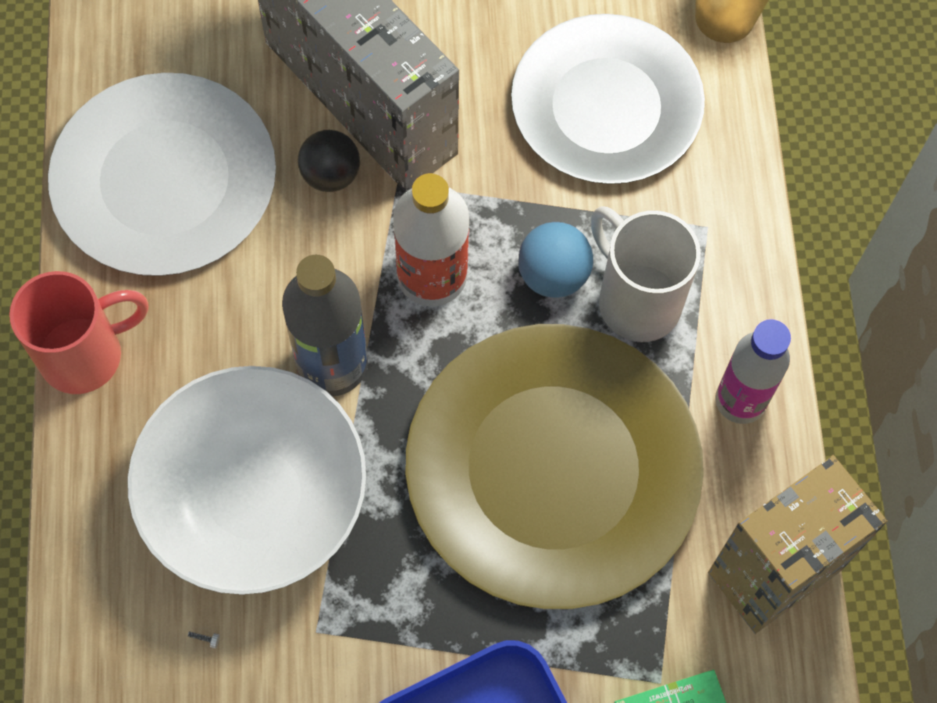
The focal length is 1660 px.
The segment joining the box seen at <372, 78> and the plate seen at <607, 98> has a length of 0.3 meters.
In camera coordinates, pixel <385, 406> has a depth of 1.4 meters.
Pixel <533, 77> is at a depth of 1.6 meters.
From where the picture was taken, pixel <175, 98> is about 1.5 meters away.
The box seen at <372, 78> appears at a camera distance of 1.4 meters.
